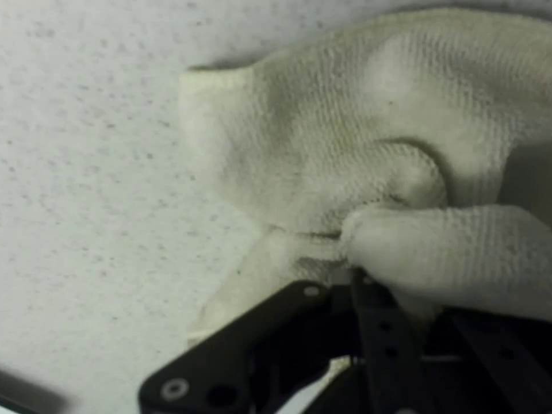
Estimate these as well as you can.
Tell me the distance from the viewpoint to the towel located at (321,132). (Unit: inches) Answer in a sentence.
From the lens, the towel located at (321,132) is about 5.7in away.
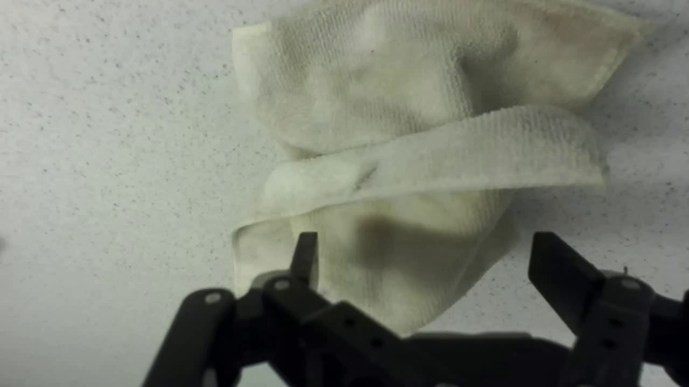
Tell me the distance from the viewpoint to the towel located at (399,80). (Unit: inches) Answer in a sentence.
From the lens, the towel located at (399,80) is about 7.1in away.
